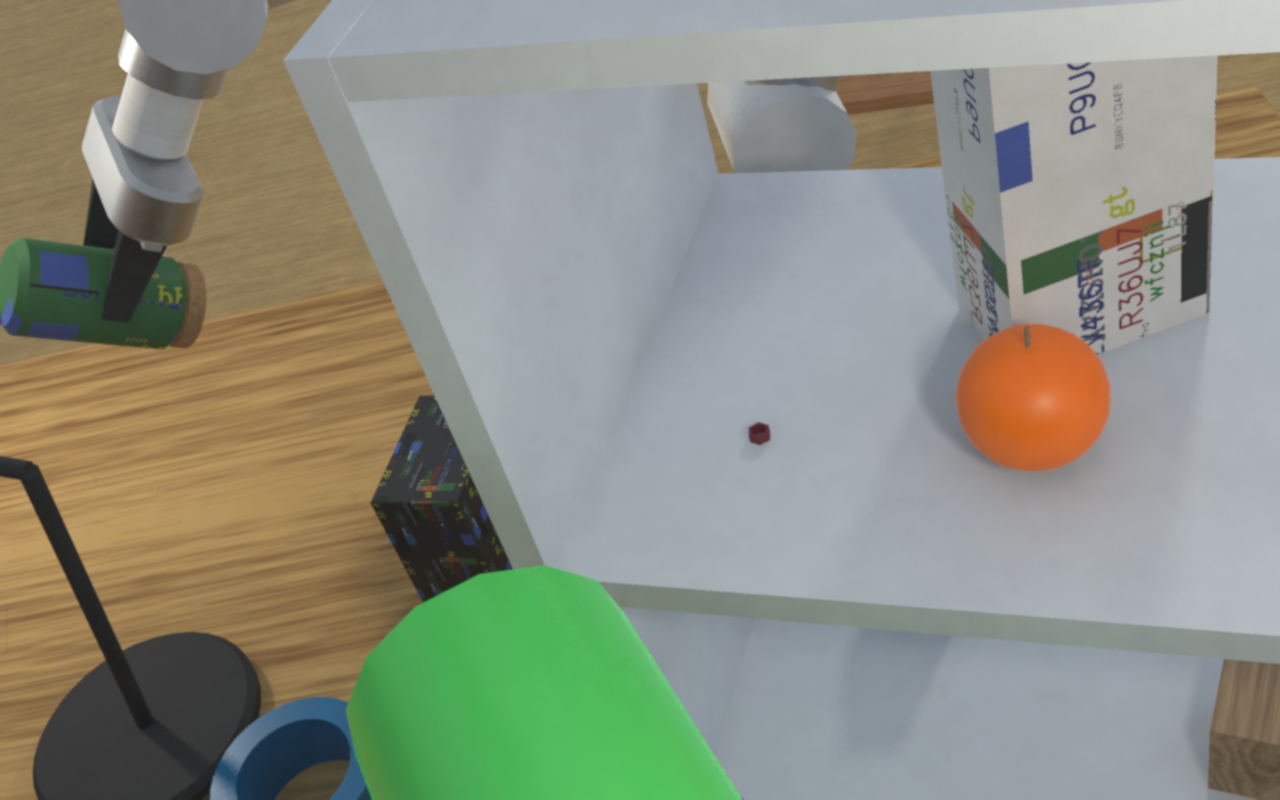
**Question:** Can you estimate how far the point at [56, 711] is from the nut @ [759, 429] (cm)? Leave out the unit.
**Answer:** 62.7

**Question:** Can you estimate how far the point at [1138, 519] is from the point at [1004, 505] (cm)? Leave out the unit.
**Answer:** 5.5

**Question:** Can you estimate how far the point at [651, 289] is from the jar @ [77, 293] (cm)? Leave out the unit.
**Answer:** 47.0

**Question:** Can you estimate how far the point at [1193, 717] is from the point at [412, 146] (cm)? Leave out the unit.
**Answer:** 56.7

**Question:** Tell me the distance from the camera to the jar @ [77, 293]. Report lengths in cm. Leave out the unit.
**Answer:** 101.4

**Question:** the depth at the nut @ [759, 429] (cm)? Leave out the unit.
**Answer:** 69.1

